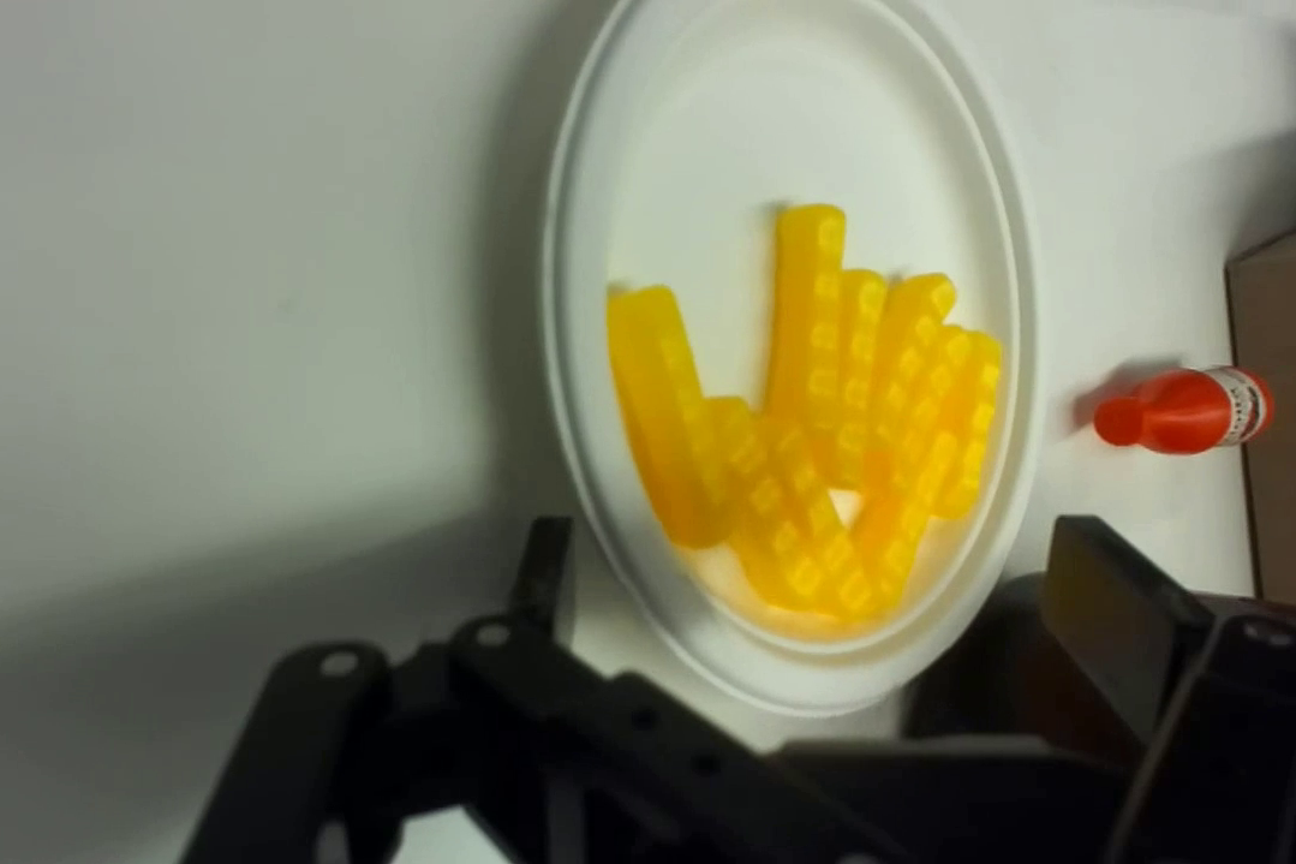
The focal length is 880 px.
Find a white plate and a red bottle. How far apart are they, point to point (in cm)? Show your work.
White plate: at (758, 103), depth ~ 20.1 cm
Red bottle: at (1190, 412), depth ~ 32.1 cm
Gap across the image ~ 18.7 cm
Depth gap = 32.1 - 20.1 = 12.0 cm
Distance = sqrt(gap across the image**2 + depth gap**2) = sqrt(18.7**2 + 12.0**2) = 22.2 cm
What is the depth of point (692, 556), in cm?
18.3
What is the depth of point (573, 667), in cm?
10.4
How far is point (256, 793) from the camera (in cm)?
8.6
